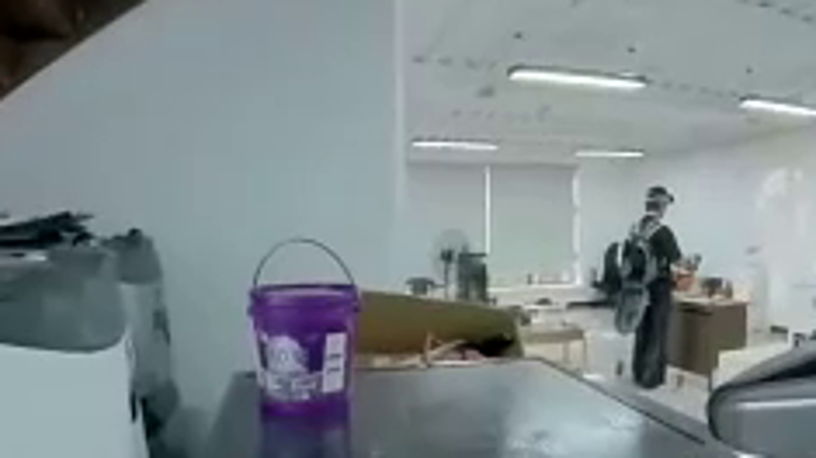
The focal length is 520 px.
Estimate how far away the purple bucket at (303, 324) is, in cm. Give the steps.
True size ≈ 13.6 cm
Edges: (255, 329), (352, 329)
Size in pixels = 352 − 255 = 97 px
Depth = focal length × true size / size in pixels = 520 × 13.6 / 97 = 72.9 cm
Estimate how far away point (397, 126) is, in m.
1.95
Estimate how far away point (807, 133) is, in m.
4.72
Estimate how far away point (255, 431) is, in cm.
64.8
